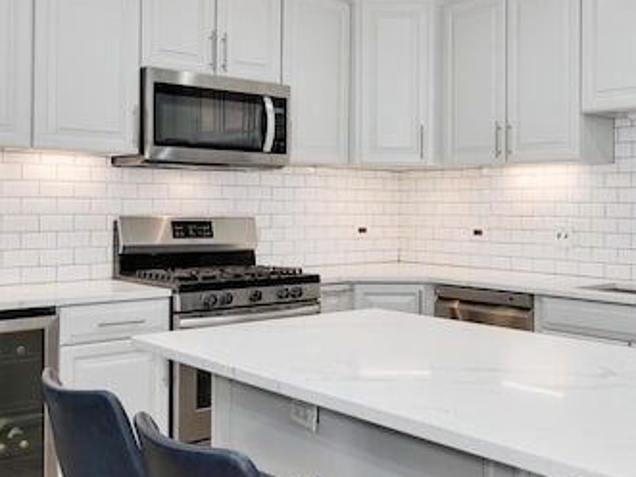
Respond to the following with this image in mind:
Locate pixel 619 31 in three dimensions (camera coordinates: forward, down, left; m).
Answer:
(3.71, -0.92, -1.34)

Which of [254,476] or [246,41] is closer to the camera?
[254,476]

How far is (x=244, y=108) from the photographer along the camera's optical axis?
4.22m

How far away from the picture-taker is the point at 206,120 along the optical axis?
410 cm

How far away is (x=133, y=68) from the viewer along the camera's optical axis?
3904 mm

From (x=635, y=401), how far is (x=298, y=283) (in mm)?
2589

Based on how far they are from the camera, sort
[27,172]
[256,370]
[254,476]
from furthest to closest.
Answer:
[27,172] → [256,370] → [254,476]

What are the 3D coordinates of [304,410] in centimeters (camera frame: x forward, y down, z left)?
(210, 41, 3)

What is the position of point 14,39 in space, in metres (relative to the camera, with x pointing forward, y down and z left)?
(3.58, -0.79, 1.19)

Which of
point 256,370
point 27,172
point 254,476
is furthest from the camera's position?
point 27,172

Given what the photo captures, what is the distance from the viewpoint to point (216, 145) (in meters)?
4.15

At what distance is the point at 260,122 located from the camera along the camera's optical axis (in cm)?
427

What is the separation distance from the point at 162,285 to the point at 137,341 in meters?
1.43

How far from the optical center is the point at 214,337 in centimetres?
235

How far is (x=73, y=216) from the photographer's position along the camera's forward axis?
4063 millimetres

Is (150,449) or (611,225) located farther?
(611,225)

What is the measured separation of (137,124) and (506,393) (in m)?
2.66

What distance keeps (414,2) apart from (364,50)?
371 millimetres

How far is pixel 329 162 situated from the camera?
460 centimetres

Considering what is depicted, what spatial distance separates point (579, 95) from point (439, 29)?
0.98 meters

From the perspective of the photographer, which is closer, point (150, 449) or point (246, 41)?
point (150, 449)

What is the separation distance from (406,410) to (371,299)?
2.85 metres

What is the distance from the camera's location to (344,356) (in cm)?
205
